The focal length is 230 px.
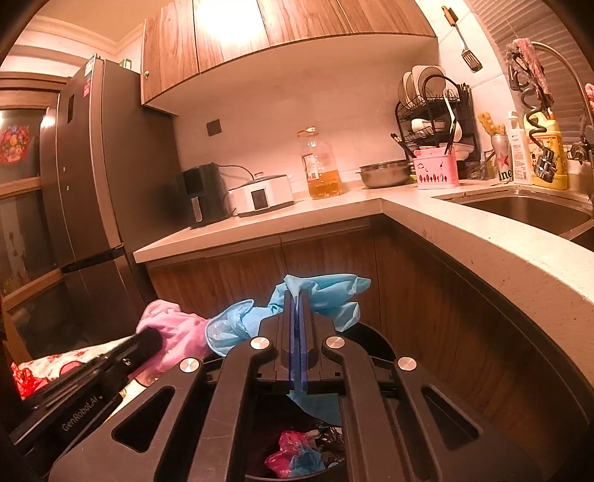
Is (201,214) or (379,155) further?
(379,155)

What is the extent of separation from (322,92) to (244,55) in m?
0.50

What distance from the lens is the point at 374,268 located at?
0.73 metres

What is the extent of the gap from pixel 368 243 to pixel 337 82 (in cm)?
95.8

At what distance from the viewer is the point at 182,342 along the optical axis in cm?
13.3

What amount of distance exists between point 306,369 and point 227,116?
1394 mm

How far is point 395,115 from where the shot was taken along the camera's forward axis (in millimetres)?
1060

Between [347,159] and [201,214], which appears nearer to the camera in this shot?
[201,214]

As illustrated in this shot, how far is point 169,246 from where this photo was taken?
774mm

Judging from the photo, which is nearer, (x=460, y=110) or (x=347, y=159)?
(x=460, y=110)

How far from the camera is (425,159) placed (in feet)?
2.09

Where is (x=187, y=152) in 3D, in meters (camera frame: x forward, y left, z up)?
(1.229, 0.671, 0.560)

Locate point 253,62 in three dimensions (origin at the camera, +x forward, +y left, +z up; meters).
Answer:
(0.820, 0.199, 0.845)

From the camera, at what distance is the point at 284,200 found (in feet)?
3.23

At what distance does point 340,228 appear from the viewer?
70.9cm

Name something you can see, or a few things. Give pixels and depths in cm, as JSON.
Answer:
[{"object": "black trash bin", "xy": [374, 343], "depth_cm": 22.7}]

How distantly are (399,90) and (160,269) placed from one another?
136.2 cm

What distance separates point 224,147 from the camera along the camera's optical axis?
120.4cm
